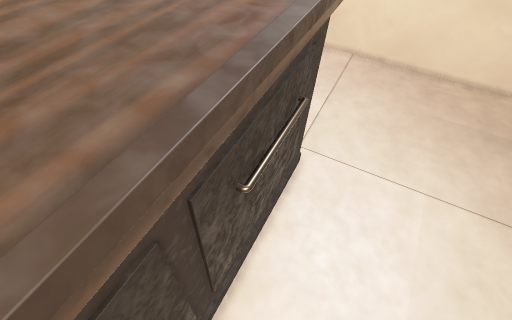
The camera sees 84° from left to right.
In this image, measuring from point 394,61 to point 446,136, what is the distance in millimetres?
708

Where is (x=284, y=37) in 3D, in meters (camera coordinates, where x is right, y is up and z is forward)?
(0.032, 0.136, 0.314)

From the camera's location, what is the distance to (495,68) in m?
1.706

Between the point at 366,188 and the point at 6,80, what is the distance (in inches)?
49.03

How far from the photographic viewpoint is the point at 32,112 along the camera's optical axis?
262mm

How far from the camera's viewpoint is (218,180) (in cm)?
52.9

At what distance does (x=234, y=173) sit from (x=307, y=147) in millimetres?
881

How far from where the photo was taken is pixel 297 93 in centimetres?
83.3

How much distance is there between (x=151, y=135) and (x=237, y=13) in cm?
29.6

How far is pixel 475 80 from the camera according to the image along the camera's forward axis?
1797mm

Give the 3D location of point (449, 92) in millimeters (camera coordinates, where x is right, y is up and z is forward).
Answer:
(1209, 422, 1773)

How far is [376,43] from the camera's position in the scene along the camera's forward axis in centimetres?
192.3

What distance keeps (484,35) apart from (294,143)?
56.45 inches

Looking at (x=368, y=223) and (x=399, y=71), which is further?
(x=399, y=71)

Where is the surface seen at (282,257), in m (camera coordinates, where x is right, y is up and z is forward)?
(0.098, -0.359, 1.045)

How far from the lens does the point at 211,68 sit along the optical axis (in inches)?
12.63

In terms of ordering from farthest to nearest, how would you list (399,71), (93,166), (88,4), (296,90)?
(399,71), (296,90), (88,4), (93,166)

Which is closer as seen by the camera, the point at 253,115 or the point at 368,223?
the point at 253,115

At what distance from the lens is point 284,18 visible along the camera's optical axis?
0.344 m

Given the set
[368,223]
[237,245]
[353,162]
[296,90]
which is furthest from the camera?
[353,162]

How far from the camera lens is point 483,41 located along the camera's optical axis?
5.402ft

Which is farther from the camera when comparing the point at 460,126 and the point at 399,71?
the point at 399,71

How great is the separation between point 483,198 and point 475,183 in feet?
0.269
